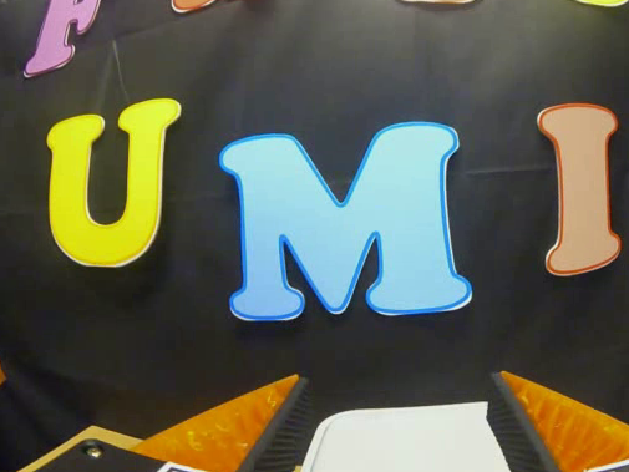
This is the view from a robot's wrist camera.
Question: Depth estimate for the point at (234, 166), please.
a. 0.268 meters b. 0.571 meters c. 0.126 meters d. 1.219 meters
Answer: b

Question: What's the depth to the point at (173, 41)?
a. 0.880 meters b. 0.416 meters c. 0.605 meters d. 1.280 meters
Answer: c

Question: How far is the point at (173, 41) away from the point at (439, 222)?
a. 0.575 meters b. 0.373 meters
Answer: a

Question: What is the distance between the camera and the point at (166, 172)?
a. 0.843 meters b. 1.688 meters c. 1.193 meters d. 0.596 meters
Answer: d

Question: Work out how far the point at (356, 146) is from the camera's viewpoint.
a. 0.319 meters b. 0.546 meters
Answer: b

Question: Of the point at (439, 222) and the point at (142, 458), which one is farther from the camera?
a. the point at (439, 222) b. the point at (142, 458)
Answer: a

